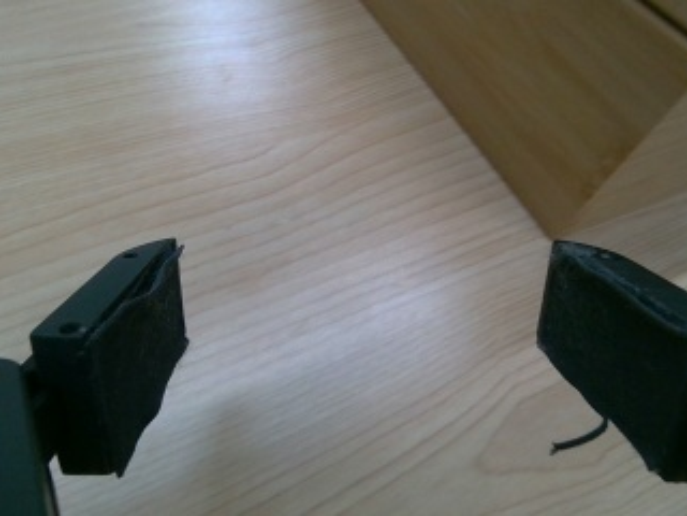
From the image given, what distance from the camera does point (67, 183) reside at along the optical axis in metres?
0.17

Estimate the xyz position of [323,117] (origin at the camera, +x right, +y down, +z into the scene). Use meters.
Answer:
(-0.009, -0.060, 0.198)

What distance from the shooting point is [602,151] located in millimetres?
149

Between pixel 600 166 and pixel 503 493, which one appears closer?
pixel 503 493

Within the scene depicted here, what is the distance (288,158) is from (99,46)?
10.7 centimetres

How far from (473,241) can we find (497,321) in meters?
0.03

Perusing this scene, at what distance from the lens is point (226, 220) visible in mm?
167

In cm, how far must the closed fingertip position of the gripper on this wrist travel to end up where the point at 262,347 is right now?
4.8

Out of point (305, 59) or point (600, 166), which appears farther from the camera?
point (305, 59)

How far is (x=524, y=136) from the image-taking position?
174 mm

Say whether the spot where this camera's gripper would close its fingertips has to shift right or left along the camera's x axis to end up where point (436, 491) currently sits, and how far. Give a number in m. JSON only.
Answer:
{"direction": "right", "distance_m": 0.022}

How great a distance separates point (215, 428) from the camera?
0.431 ft

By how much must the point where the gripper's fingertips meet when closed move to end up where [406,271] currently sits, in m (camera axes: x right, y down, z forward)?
(0.018, -0.002, 0.051)

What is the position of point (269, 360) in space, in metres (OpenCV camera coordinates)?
(-0.023, 0.032, 0.143)

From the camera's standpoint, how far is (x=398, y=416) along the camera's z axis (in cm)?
13.8

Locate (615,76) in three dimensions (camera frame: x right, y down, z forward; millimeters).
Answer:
(78, -52, 138)

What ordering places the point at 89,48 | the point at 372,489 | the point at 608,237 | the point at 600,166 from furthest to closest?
1. the point at 89,48
2. the point at 608,237
3. the point at 600,166
4. the point at 372,489

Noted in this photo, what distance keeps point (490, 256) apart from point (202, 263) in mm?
102

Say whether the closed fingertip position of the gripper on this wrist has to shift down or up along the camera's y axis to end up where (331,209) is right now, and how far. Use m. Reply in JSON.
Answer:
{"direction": "up", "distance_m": 0.025}

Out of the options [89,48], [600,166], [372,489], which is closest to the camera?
[372,489]

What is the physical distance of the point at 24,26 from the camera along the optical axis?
0.673ft

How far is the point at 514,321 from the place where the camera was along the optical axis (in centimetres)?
15.6

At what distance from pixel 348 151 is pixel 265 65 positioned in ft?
0.21

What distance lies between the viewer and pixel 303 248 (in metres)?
0.17

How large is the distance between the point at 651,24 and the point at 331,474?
146 mm

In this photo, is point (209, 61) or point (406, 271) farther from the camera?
point (209, 61)

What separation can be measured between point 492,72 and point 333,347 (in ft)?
0.39
